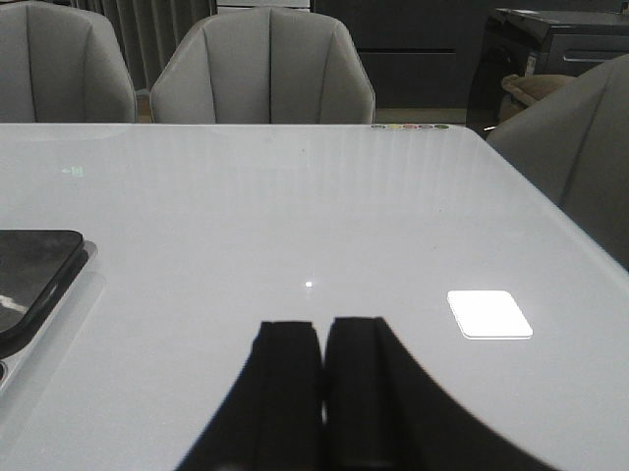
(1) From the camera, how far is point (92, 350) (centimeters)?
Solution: 36
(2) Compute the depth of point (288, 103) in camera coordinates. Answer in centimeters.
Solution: 112
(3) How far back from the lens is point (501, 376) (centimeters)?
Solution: 35
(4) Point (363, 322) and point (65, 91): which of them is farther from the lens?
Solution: point (65, 91)
